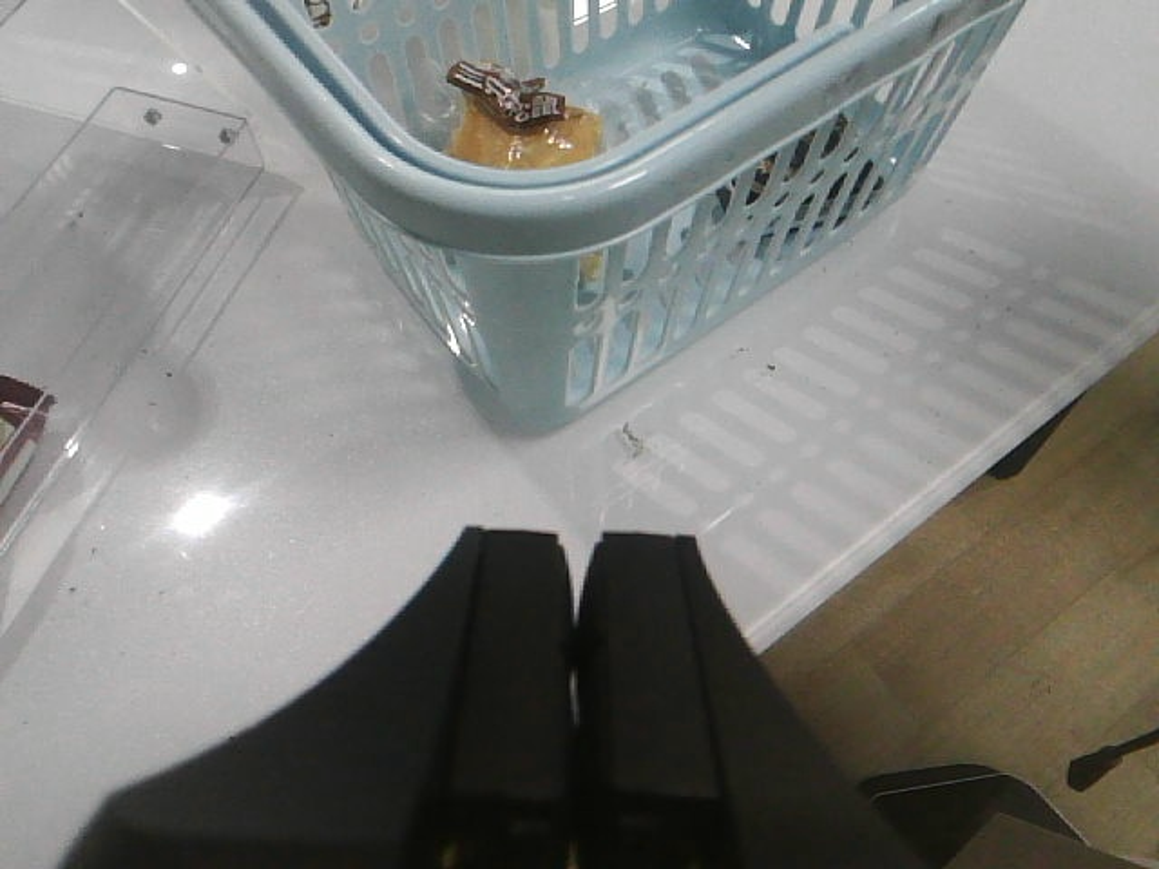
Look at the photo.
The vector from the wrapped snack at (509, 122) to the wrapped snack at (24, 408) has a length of 24.4 cm.
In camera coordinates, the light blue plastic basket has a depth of 24.5 cm.
